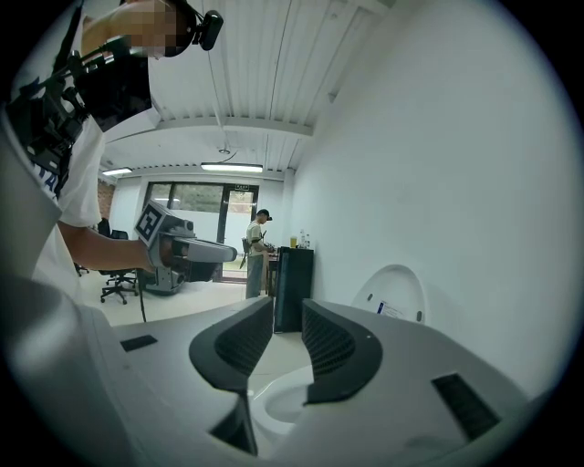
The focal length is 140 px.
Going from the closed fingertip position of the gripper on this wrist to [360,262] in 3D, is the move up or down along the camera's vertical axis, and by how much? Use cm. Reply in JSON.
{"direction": "down", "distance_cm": 15.1}

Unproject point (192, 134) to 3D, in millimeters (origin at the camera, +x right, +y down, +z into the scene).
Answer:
(-1746, -1788, 1906)

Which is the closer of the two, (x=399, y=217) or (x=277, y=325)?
(x=399, y=217)

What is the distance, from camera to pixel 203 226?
10.899 ft

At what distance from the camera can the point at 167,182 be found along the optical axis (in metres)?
3.139

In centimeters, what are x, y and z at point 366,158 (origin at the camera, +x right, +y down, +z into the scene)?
(55.2, -51.5, 81.8)

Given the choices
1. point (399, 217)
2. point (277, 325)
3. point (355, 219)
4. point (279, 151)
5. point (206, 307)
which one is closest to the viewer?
point (399, 217)

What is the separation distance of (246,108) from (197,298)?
3.205 m

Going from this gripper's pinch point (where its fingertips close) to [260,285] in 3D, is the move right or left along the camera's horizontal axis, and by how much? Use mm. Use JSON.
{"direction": "left", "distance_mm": 436}

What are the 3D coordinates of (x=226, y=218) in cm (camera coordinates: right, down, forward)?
(-159.5, -35.3, 344.4)

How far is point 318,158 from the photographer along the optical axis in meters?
1.708

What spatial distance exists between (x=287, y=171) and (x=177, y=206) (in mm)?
3172

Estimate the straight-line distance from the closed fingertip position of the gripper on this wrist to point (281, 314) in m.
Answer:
1.652

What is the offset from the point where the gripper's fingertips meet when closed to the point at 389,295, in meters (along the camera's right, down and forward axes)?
(0.471, 0.240, 0.404)

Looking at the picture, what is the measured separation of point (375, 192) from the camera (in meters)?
0.748

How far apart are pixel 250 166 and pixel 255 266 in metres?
1.814

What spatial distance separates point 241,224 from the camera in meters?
3.496

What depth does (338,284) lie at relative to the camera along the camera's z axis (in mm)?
1073

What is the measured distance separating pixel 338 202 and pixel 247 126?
1.742 metres

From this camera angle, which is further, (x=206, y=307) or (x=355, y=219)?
(x=206, y=307)

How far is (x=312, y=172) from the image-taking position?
1931 millimetres

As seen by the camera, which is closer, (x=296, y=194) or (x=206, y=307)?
(x=206, y=307)

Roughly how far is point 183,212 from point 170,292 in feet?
7.268

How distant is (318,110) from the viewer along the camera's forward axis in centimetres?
155.8

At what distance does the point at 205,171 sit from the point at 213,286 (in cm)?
289.7

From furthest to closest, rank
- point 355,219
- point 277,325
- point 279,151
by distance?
point 279,151, point 277,325, point 355,219

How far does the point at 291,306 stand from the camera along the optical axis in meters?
1.510
